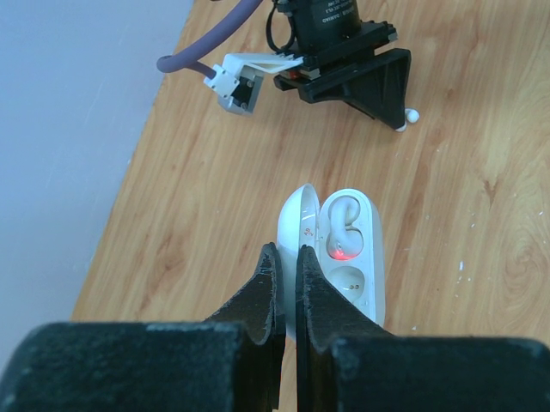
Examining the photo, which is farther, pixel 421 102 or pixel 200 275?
pixel 200 275

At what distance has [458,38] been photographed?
38.3cm

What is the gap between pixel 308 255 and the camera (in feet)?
0.42

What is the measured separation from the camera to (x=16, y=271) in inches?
19.35

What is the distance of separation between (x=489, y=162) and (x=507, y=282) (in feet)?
0.36

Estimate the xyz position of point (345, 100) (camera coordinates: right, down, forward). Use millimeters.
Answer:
(62, -91, 320)

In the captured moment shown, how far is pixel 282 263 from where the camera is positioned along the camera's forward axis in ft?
0.41

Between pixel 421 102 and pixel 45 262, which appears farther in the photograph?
pixel 45 262

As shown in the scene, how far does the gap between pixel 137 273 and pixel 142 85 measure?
28.7 centimetres

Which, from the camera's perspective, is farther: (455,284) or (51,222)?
(51,222)

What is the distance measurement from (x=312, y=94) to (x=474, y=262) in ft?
0.67

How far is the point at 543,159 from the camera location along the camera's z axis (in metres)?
0.31

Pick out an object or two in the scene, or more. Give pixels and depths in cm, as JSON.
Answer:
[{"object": "open white charging case", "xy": [358, 258], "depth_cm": 15.0}]

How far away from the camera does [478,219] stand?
1.071ft

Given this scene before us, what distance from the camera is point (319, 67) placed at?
293mm

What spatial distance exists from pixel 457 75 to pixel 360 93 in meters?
0.13

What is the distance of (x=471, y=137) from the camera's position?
1.144 feet

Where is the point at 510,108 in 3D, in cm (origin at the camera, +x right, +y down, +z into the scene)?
(22.3, -9.2, 33.8)
